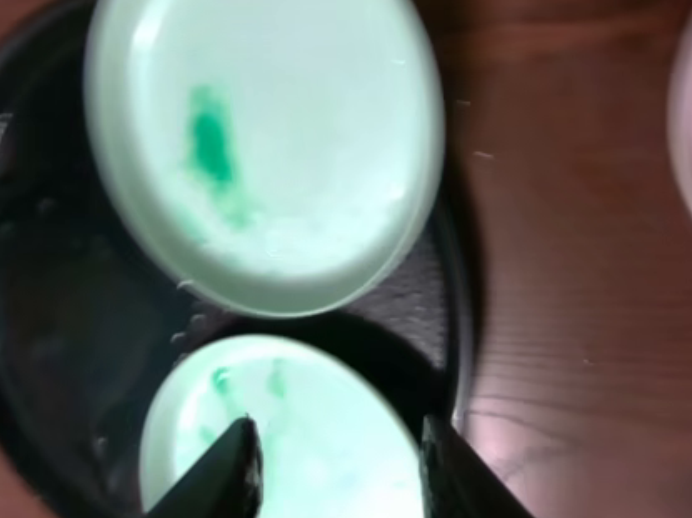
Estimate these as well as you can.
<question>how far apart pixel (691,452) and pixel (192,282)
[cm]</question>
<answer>25.2cm</answer>
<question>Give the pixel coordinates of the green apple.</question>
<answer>I'd need a view that shows the green apple, and this one doesn't.</answer>
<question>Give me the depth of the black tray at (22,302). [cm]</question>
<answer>35.8cm</answer>
